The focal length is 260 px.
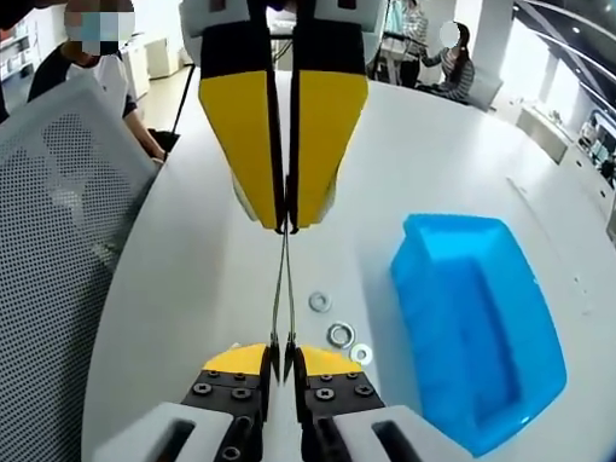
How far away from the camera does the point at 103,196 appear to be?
0.193 meters

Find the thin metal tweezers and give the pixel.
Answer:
[291, 300]

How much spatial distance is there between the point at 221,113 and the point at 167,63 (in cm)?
423.4

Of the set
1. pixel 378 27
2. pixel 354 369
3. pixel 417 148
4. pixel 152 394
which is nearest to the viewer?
pixel 378 27

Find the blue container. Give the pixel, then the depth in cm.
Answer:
(477, 323), 17.5 cm

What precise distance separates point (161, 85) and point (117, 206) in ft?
12.203

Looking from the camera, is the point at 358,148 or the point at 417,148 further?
the point at 417,148

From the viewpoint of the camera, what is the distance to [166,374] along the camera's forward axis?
12.7 cm

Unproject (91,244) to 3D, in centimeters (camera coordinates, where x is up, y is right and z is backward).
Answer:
(-1.3, -19.8, -17.2)

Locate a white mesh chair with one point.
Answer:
[5, 252]

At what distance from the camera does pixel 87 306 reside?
5.98 inches

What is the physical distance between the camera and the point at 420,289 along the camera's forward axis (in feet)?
0.511

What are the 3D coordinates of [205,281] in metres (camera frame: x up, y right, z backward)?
(-0.038, -0.076, -0.179)

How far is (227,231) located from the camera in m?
0.214

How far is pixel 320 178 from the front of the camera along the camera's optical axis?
0.231 ft

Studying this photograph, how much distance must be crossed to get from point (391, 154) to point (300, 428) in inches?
13.38

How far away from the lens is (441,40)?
1405mm

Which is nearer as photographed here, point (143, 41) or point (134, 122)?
point (134, 122)

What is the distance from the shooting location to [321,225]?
0.231 meters

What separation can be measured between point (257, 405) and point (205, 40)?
0.114 meters
